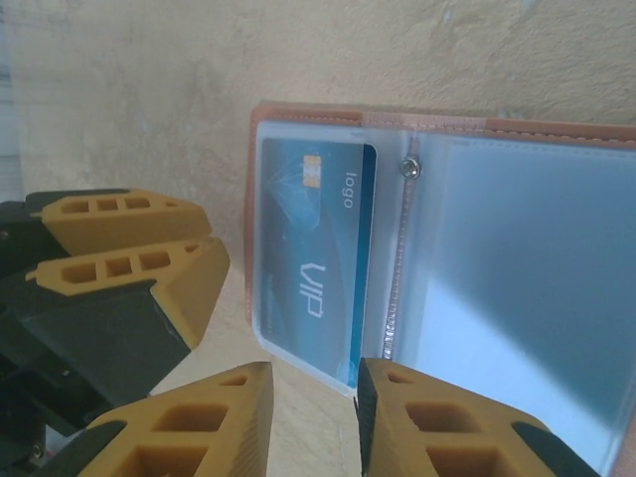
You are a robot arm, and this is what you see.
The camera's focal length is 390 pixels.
Question: Going by depth from the camera, is point (297, 333) the nearer one relative to point (229, 143)?
Answer: yes

Question: Going by depth from the camera, is point (220, 176) the nearer one relative to point (79, 385)?
Answer: no

Question: Going by depth from the camera, is point (576, 51) the nearer one relative to point (193, 43)?
Answer: yes

Question: Estimate how far from the lens point (126, 252) is. Tell me briefly.
Answer: Depth: 14.1 centimeters.

Question: Between point (126, 252) and point (576, 51), what's the distance? Tell me briefly.
Answer: Just about 14.8 centimeters.

